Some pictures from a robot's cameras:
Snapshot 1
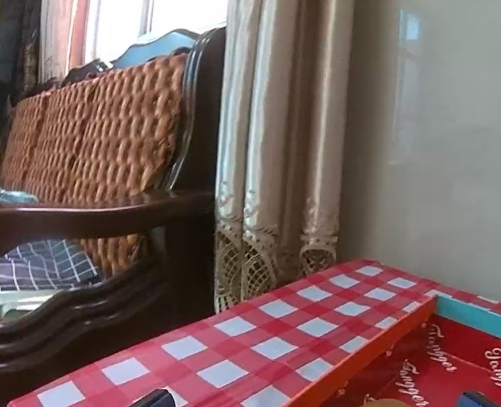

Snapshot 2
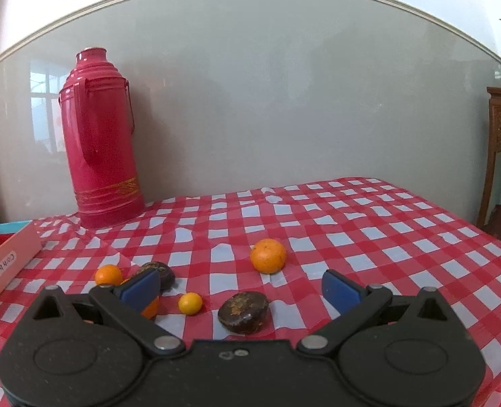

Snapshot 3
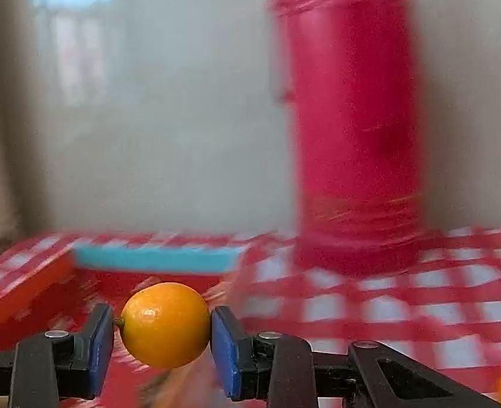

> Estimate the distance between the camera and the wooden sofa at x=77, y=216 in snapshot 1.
59.1 centimeters
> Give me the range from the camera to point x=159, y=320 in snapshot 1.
74.2 centimeters
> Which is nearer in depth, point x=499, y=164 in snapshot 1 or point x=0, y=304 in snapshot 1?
point x=499, y=164 in snapshot 1
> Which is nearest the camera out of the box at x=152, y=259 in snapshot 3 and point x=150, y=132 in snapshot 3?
the box at x=152, y=259 in snapshot 3
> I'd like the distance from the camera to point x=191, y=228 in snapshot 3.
61.7 centimeters
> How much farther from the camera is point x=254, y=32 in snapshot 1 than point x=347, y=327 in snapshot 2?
56.8 centimeters
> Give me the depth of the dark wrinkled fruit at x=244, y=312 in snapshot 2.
18.1 centimeters
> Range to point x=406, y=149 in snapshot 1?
62.3 centimeters
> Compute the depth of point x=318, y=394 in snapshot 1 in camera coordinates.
23.4 centimeters
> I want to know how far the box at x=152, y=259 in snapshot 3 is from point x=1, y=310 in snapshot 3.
14.1 centimeters
